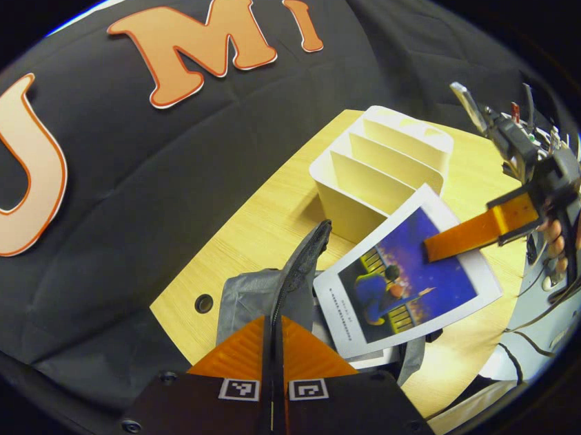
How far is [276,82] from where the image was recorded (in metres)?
0.495

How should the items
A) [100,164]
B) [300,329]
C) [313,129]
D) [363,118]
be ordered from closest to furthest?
[300,329], [100,164], [363,118], [313,129]

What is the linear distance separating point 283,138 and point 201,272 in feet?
1.683

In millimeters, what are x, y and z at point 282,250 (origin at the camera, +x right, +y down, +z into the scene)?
(-19, 90, 514)

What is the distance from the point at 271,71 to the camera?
457 mm

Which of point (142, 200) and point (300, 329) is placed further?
point (142, 200)

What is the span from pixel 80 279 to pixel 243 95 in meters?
0.581

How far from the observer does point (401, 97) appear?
0.915 m

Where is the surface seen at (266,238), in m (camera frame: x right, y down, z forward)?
(-0.060, 0.060, 0.546)

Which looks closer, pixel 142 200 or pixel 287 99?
pixel 142 200

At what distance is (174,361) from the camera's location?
0.393m

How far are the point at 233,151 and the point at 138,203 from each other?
10.61 inches

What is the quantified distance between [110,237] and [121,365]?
468 mm

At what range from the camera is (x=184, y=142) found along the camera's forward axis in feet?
1.247

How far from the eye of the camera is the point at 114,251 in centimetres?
32.9

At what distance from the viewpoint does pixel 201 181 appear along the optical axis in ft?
1.532

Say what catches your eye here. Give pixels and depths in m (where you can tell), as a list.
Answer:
- white bookshelf (378, 171): 0.389 m
- blue-covered book (406, 282)
- grey schoolbag (248, 299): 0.410 m

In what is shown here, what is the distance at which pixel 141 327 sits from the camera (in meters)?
0.441
